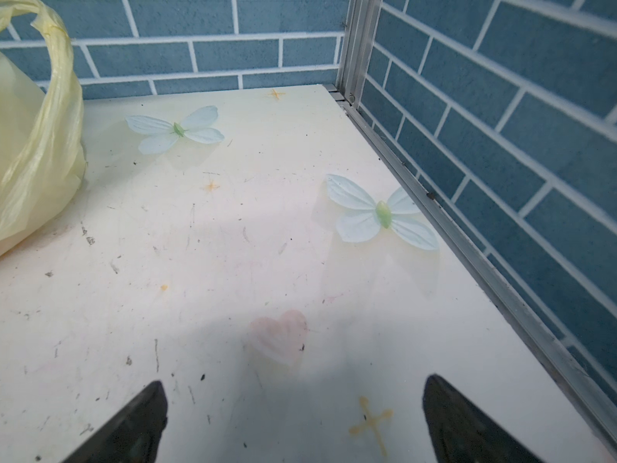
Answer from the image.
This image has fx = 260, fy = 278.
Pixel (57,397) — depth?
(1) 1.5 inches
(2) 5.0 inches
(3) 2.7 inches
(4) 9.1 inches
2
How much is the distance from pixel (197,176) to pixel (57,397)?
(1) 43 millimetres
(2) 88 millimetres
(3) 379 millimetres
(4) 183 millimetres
4
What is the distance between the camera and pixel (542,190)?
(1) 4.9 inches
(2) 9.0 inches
2
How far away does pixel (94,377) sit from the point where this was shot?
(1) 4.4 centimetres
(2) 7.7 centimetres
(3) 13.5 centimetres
3
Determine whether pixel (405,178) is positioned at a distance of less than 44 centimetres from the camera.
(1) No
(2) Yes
2
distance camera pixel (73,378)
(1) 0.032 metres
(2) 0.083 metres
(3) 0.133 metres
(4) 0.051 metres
3
